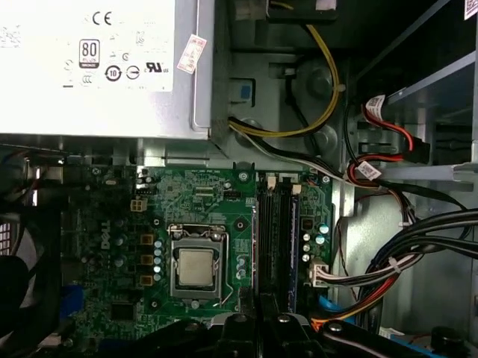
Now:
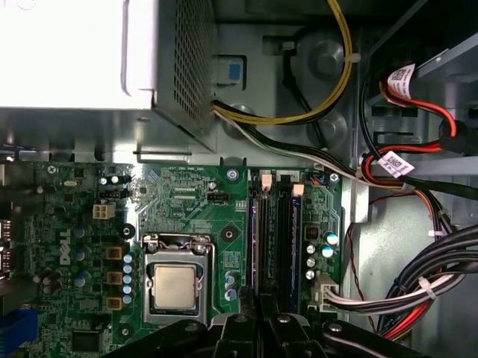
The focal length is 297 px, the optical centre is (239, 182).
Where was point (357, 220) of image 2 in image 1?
[345, 214]
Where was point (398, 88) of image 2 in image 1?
[373, 112]
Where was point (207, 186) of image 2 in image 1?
[222, 186]
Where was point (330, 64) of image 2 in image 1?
[324, 86]
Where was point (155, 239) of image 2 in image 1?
[180, 228]
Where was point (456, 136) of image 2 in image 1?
[412, 150]
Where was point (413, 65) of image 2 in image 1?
[383, 95]
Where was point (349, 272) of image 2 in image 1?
[338, 257]
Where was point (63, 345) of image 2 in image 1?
[104, 315]
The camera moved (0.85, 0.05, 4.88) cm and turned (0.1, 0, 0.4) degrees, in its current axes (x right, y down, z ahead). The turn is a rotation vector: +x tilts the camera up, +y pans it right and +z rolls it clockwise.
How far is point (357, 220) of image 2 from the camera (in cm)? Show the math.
In image 1: (345, 214)
Lens distortion: small
With the camera's turn undone = (345, 214) rotated by (-0.1, 0, -0.4) degrees = (345, 214)
Parallax in x = 345 − 357 = -12 px
Pixels from centre = 345 − 239 = 106 px
Depth = (focal length × move right − pixels from centre × move ahead) / parallax = (297 × 0.85 − 106 × 4.88) / (-12) = (252.45 − 517.28) / (-12) = -264.83 / (-12) = 22.1 cm
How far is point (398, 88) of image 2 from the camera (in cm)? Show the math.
In image 1: (373, 112)
Lens distortion: small
With the camera's turn undone = (373, 112) rotated by (-0.1, 0, -0.4) degrees = (372, 112)
Parallax in x = 372 − 398 = -26 px
Pixels from centre = 372 − 239 = 133 px
Depth = (focal length × move right − pixels from centre × move ahead) / parallax = (297 × 0.85 − 133 × 4.88) / (-26) = (252.45 − 649.04) / (-26) = -396.59 / (-26) = 15.3 cm
